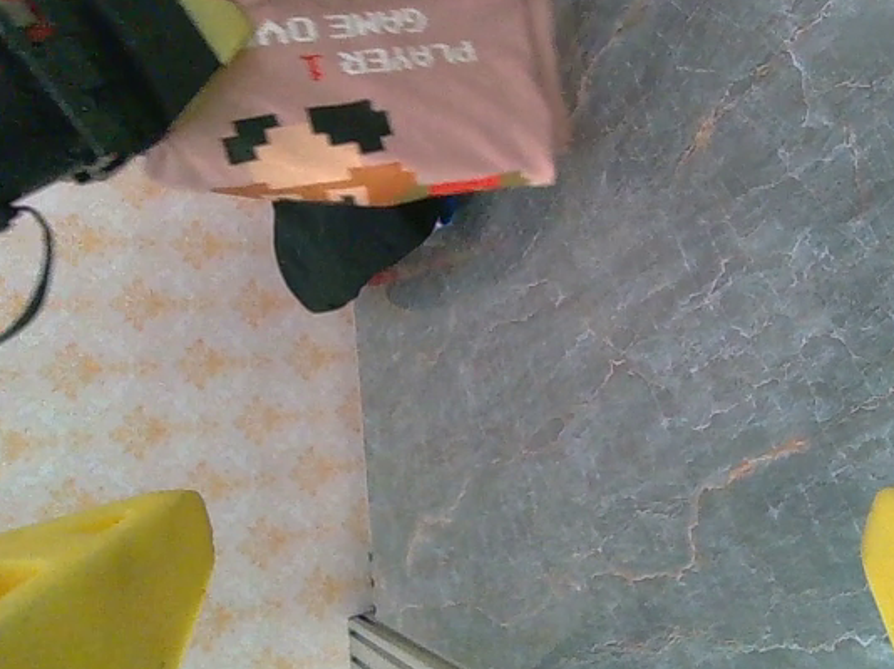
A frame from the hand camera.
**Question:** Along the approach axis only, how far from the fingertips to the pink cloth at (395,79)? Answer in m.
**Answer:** 0.277 m.

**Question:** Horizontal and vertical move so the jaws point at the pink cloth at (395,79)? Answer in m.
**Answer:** 0.072 m to the left and 0.016 m up in the gripper's frame.

